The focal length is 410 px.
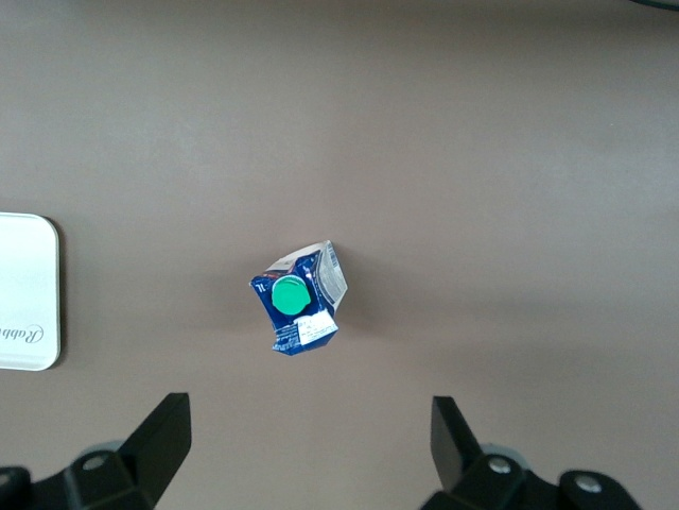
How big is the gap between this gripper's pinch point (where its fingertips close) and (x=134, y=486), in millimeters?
72

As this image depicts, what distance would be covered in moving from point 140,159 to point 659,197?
678 millimetres

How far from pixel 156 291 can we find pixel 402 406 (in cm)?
37.5

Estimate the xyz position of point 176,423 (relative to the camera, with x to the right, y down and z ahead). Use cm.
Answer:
(-5.6, 5.6, 13.8)

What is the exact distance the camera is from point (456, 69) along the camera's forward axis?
51.4 centimetres

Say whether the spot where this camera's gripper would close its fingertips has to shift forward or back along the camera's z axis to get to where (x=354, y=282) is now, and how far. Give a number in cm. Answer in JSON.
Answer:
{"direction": "forward", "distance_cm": 38.7}

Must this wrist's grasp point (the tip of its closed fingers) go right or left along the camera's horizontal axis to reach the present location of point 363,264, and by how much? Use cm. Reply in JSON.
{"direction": "right", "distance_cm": 3.9}

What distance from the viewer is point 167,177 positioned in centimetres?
54.3

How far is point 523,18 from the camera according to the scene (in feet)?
1.653

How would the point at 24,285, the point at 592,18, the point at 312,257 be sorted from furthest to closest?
the point at 24,285, the point at 592,18, the point at 312,257

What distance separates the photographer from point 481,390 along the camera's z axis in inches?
22.13

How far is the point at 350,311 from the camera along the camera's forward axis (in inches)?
21.89

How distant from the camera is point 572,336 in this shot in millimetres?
549

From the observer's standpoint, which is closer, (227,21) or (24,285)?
(227,21)

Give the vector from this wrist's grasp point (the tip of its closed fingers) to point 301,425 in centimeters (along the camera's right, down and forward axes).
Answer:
(-4.6, 17.9, 41.5)

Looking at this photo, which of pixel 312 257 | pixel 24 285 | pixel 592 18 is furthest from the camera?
pixel 24 285

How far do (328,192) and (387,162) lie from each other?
0.284 ft

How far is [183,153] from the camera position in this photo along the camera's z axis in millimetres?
539

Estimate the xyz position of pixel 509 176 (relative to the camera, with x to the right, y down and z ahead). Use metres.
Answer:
(0.216, -0.103, 0.527)

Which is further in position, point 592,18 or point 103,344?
point 103,344

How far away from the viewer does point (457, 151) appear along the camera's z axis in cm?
52.6

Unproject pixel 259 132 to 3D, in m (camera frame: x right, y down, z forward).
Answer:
(-0.107, -0.161, 0.532)

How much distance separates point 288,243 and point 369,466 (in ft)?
1.106

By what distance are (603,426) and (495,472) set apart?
0.590 metres

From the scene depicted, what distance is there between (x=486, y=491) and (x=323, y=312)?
0.266 m

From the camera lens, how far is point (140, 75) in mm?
529

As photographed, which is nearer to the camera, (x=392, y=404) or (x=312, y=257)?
(x=312, y=257)
